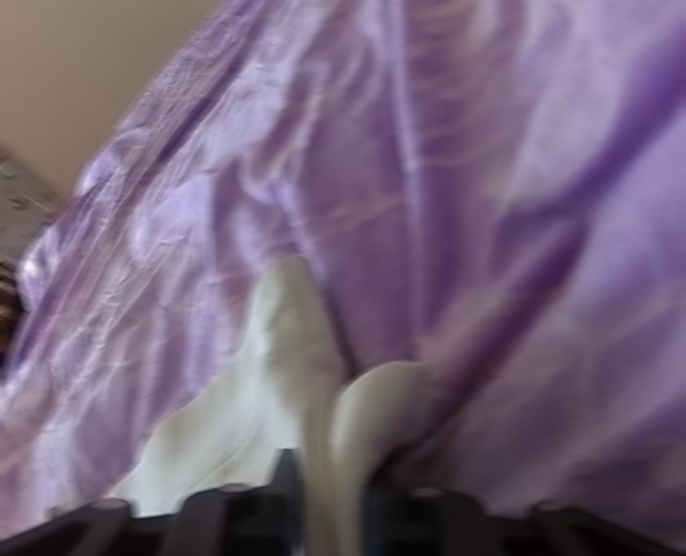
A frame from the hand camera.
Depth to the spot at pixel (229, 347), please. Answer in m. about 0.272 meters
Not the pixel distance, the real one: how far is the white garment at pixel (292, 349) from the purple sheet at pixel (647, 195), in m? about 0.100 meters
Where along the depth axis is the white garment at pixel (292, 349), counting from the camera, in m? about 0.159 meters
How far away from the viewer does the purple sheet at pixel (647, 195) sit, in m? about 0.109 meters
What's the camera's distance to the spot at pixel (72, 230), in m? about 0.786 meters
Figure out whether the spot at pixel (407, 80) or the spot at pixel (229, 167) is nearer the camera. the spot at pixel (407, 80)
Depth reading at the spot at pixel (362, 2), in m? about 0.343 meters
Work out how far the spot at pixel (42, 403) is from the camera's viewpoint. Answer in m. about 0.496 meters
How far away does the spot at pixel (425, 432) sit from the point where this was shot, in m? about 0.157 meters
